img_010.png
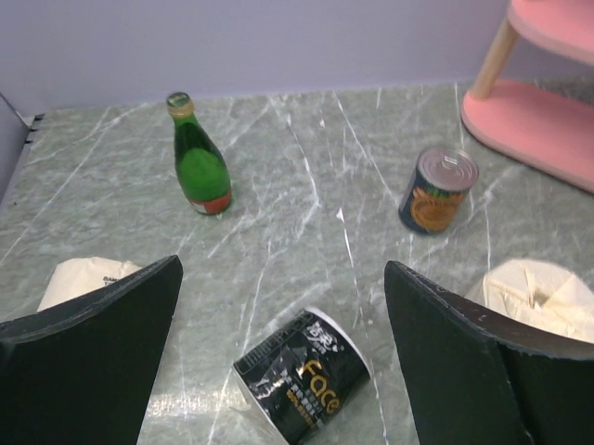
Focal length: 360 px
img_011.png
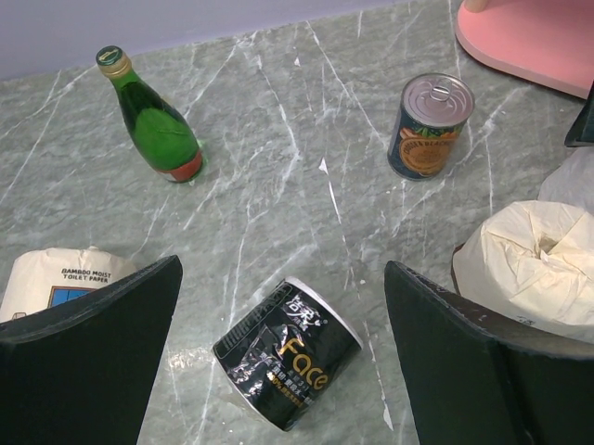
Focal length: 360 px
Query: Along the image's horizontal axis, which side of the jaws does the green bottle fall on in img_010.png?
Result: left
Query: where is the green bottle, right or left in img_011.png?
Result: left
